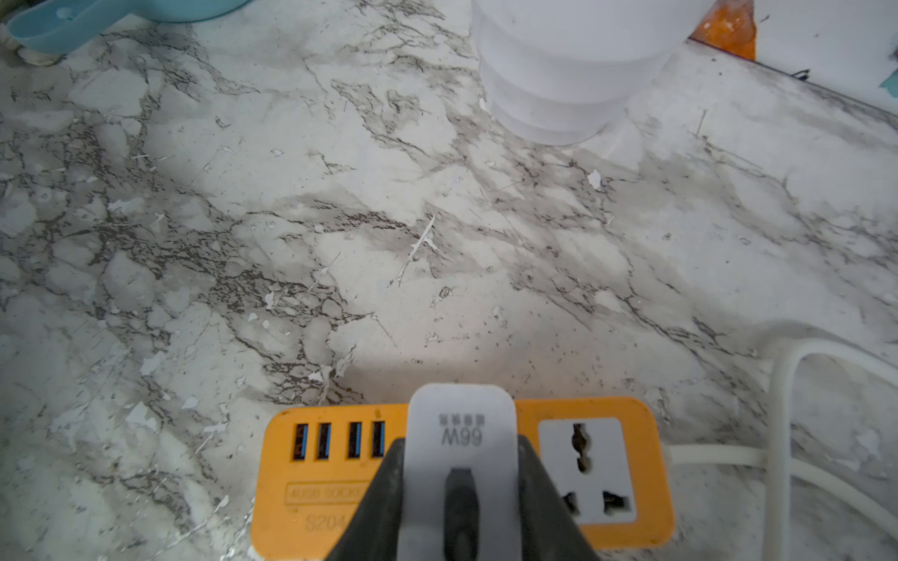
> How far must I translate sideways so my jaws align with the orange power strip at (325, 447)?
A: left: 5.2 cm
B: right: 5.2 cm
A
> Robot self-check: advance 1.1 cm in gripper direction; still short of the orange power strip at (325, 447)?
A: Yes
B: No
A
